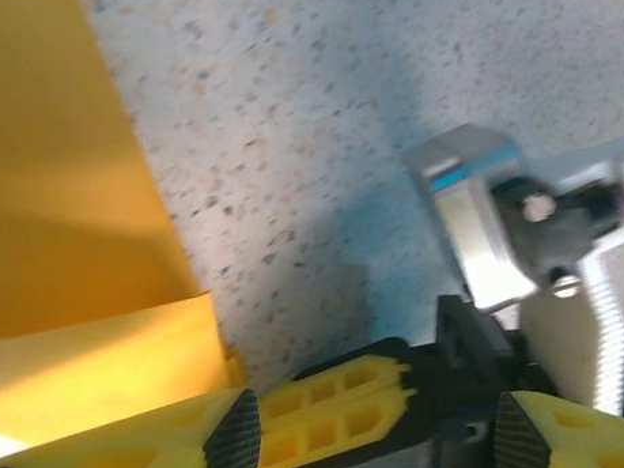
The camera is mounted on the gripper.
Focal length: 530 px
How should the jaws travel relative to themselves to get to the paper at (30,169)? (Unit: inches)
left: 3in; up: 1in; forward: 1in
